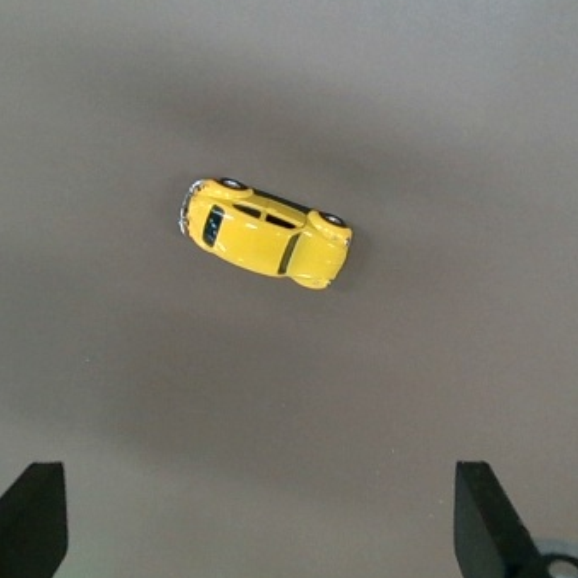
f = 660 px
What length does the car have? Measure in metres. Number only. Answer: 0.108
The car: how wide? Measure in metres. Number only. Answer: 0.050
How far is the car from me, looking through this camera? Measure in metres. Number only. Answer: 0.400
